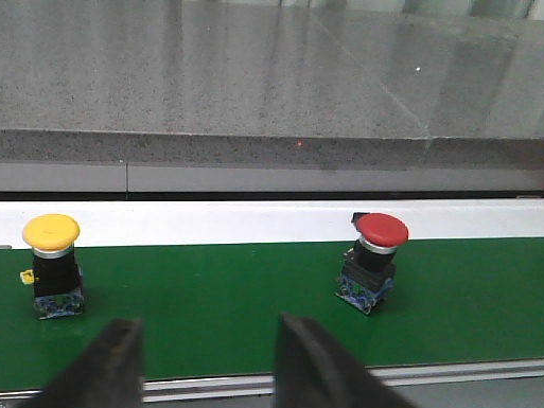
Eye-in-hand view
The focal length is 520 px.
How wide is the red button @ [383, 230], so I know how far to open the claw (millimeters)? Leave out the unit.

38

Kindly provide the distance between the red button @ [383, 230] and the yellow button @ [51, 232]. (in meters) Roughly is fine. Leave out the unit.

0.25

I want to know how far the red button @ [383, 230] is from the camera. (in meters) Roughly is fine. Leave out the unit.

0.40

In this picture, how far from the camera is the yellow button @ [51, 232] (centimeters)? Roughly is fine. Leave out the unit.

37

